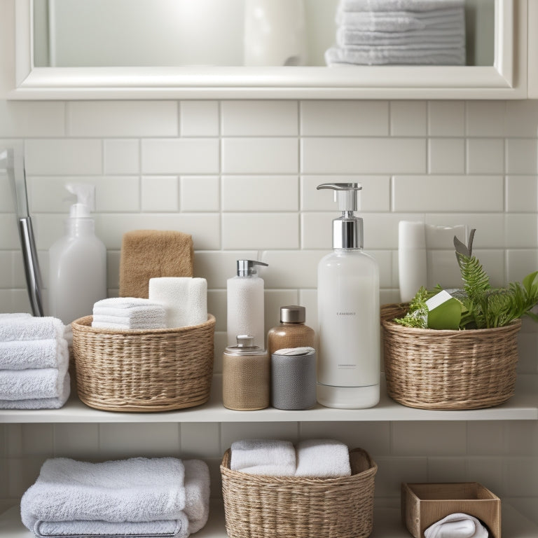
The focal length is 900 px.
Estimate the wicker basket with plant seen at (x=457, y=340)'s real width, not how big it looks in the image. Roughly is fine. Best guess: 6 inches.
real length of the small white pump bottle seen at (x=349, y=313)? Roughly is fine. It comes to about 10 inches.
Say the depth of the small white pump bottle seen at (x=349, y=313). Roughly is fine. 39 inches.
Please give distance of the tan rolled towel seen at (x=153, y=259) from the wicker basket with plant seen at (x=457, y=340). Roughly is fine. About 14 inches.
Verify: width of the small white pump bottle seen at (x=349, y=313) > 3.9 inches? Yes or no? No
